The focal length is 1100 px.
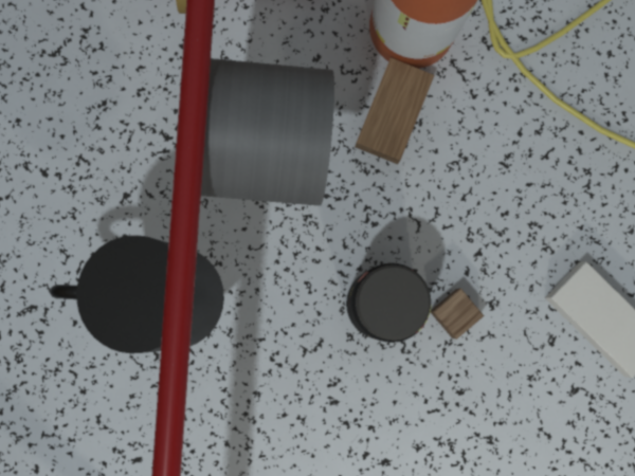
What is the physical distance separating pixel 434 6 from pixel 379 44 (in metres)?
0.17

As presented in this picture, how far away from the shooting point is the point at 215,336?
94.3 cm

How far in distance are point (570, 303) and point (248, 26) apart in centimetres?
36.6

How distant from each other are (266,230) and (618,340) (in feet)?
1.03

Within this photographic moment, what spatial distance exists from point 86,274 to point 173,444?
157mm

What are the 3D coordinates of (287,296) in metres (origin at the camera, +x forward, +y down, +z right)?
(0.946, 0.051, -0.026)

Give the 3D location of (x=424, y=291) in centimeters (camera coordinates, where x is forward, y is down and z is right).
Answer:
(82.9, 4.0, 8.1)

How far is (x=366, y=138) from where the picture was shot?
0.93 metres

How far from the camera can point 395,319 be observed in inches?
32.56

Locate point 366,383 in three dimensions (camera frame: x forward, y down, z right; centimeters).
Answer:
(94.2, 12.5, 4.2)

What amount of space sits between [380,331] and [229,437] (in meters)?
0.19

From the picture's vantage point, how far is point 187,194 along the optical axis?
648 mm

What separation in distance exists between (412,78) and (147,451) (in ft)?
1.27

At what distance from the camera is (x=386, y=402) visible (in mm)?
942

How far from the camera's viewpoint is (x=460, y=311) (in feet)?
3.01

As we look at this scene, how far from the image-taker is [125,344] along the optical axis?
2.407 feet

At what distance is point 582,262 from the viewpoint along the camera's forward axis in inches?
36.91

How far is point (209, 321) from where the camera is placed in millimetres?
803
